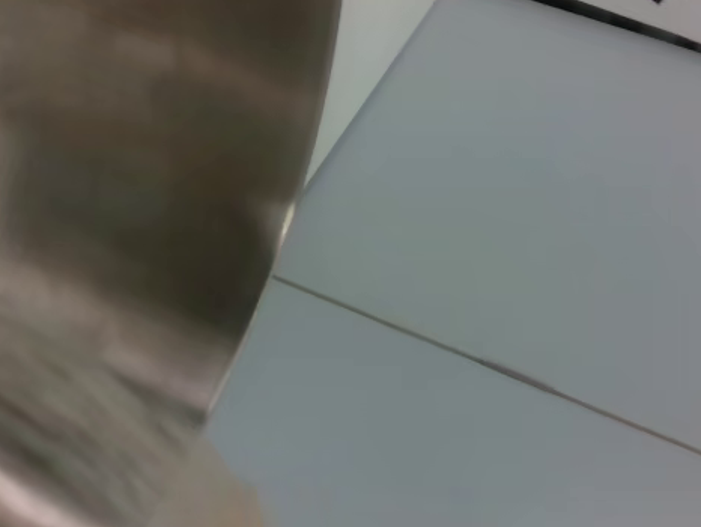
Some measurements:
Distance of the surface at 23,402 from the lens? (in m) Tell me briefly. Around 0.244 m.
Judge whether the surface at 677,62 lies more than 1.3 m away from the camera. No.
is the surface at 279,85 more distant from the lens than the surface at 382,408 No.
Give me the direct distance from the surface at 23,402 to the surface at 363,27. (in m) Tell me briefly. Straight line: 0.429 m.
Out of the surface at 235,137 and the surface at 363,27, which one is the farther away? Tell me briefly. My answer is the surface at 363,27.
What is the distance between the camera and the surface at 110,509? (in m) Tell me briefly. Looks like 0.242 m.
